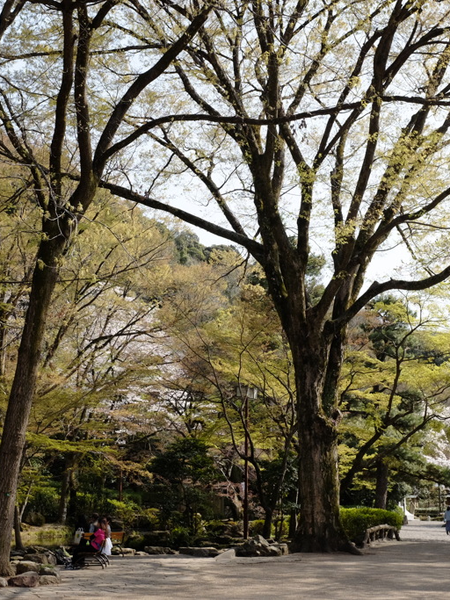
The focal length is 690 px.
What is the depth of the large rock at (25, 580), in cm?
803.9
